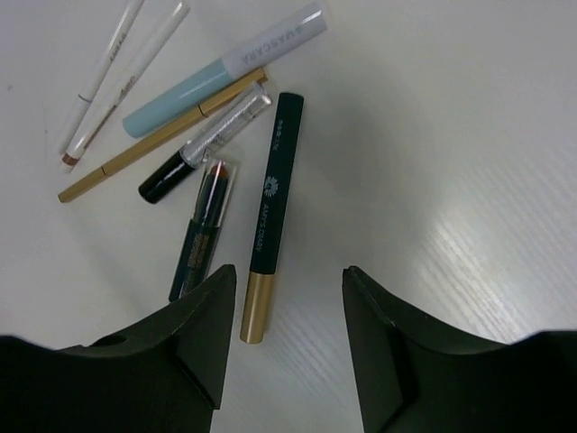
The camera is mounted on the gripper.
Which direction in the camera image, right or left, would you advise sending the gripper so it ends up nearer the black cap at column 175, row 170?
left
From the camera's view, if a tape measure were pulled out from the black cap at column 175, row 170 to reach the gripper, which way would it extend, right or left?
right
